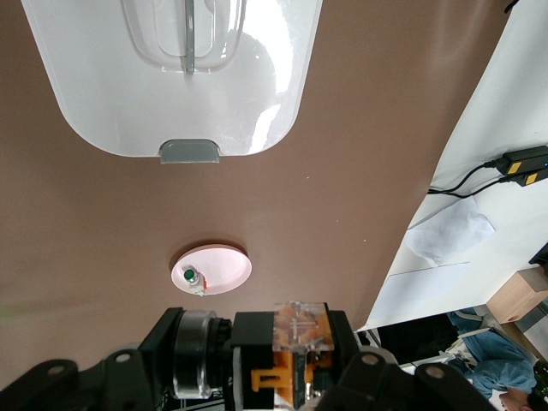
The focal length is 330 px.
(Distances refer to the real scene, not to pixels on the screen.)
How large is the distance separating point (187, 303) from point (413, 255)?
0.649m

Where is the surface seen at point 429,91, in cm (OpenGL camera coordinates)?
(26.0, 20.1, -56.1)

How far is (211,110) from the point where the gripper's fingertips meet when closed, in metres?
0.245

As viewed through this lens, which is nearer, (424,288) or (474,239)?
(474,239)

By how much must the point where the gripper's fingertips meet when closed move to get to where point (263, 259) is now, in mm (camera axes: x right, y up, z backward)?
(-22, -58, -639)

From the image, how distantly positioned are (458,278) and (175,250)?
96.5 cm

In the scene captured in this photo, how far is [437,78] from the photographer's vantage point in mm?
547

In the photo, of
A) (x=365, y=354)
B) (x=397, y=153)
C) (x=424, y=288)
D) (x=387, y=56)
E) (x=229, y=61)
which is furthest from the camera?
(x=424, y=288)

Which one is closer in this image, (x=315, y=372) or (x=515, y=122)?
(x=315, y=372)

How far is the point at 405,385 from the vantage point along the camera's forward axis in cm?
10.5

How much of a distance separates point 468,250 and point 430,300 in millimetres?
309

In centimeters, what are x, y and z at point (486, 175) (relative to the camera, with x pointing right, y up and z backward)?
(48.9, 7.9, -76.6)

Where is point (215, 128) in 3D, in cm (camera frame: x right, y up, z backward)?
(-6.5, 8.5, -35.3)

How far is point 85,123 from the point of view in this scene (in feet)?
1.047

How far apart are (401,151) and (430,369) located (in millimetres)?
600

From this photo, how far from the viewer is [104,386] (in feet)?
0.335

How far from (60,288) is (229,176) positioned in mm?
463

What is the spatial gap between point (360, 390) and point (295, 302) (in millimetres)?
62

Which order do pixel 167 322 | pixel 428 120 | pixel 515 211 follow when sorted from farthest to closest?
pixel 515 211
pixel 428 120
pixel 167 322

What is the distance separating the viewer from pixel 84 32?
0.875ft

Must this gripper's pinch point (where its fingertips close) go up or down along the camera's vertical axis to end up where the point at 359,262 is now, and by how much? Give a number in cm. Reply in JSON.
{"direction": "down", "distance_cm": 8.4}

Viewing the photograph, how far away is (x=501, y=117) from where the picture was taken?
64.9cm

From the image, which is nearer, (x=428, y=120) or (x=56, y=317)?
(x=428, y=120)

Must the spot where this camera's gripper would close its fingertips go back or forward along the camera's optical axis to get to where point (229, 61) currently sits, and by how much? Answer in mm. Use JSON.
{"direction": "forward", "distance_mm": 144}

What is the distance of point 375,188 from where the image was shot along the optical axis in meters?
0.709

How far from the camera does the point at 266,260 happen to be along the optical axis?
809mm

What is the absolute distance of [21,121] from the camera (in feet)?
1.476
